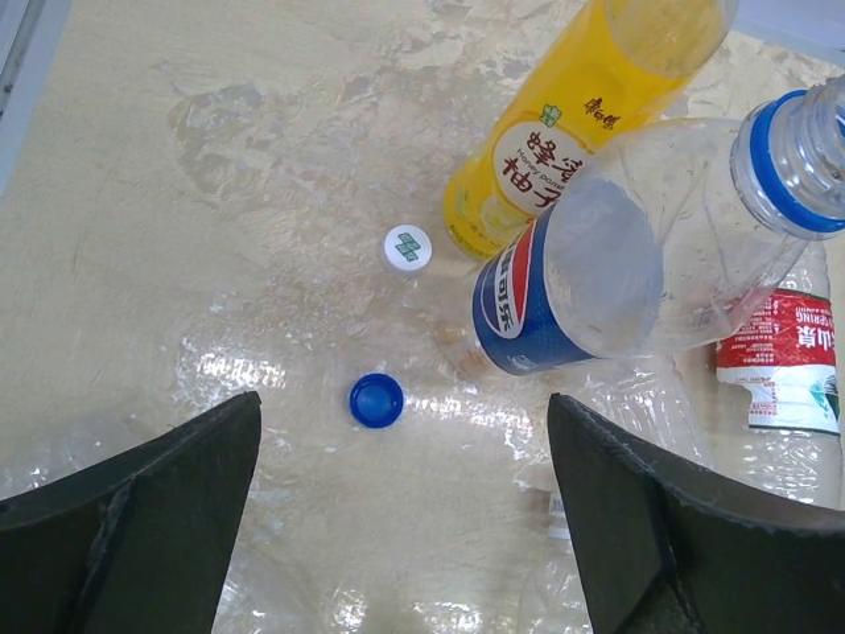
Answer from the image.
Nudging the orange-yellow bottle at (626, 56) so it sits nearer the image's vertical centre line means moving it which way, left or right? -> left
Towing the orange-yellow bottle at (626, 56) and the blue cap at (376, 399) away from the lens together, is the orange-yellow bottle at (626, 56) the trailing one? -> yes
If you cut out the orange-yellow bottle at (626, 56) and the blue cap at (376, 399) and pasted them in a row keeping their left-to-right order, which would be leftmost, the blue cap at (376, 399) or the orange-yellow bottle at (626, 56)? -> the blue cap
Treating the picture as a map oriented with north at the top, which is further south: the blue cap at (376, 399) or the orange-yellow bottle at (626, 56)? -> the blue cap
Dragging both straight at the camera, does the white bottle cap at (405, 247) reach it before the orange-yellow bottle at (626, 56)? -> no
